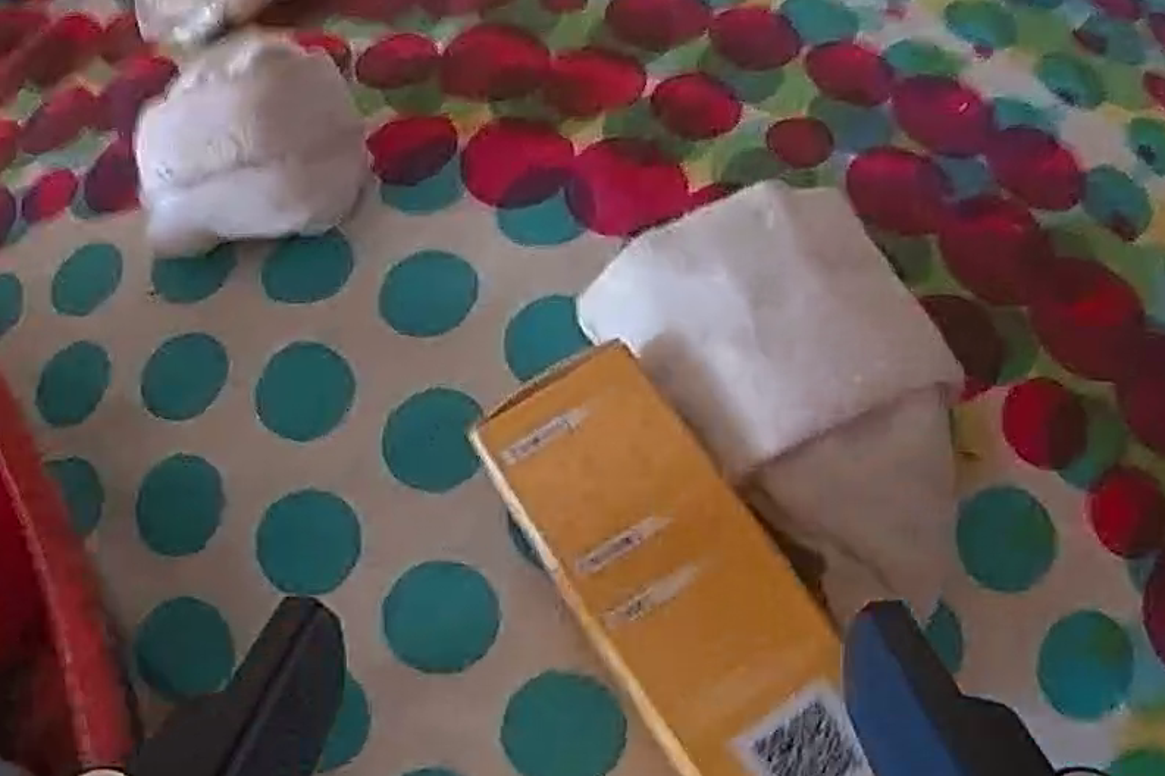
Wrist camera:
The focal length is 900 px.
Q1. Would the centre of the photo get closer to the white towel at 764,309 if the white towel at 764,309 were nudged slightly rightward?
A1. no

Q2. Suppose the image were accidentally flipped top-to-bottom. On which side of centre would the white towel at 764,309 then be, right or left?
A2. right

